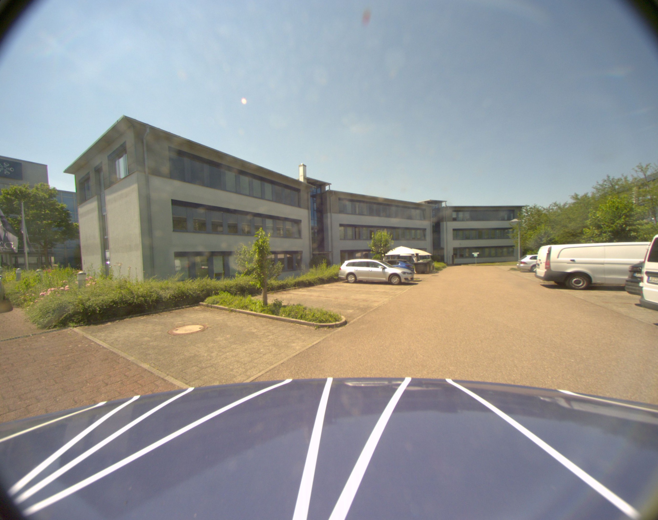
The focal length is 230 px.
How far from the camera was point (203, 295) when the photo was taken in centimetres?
791

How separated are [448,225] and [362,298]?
36.0 meters

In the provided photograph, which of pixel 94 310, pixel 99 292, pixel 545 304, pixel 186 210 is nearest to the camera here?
pixel 94 310

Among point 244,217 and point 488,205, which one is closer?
point 244,217

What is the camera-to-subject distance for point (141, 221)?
41.9ft

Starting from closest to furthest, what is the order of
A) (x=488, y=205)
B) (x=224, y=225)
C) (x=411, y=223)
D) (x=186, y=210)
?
1. (x=186, y=210)
2. (x=224, y=225)
3. (x=411, y=223)
4. (x=488, y=205)

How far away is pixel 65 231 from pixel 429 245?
5109cm

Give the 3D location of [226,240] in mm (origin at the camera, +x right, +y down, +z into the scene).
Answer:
(-7671, -1626, 16996)

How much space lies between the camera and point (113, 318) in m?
5.87

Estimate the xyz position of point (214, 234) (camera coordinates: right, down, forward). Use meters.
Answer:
(-8.21, -1.99, 16.44)

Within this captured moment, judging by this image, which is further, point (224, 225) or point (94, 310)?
point (224, 225)

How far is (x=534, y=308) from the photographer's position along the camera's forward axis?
6.89m

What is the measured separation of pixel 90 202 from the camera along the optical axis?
1773 cm

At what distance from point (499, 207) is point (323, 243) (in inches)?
1329

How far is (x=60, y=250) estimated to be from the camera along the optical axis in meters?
33.3

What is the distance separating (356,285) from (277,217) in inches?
437

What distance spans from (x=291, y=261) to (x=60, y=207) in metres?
30.2

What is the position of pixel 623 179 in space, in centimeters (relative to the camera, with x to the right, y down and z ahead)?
(2811, -800, 2218)

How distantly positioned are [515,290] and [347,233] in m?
20.3

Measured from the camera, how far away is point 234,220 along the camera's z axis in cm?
1791

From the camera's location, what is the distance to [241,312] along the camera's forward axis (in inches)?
263

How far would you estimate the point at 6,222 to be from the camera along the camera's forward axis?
1754cm

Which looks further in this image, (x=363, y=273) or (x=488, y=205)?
(x=488, y=205)
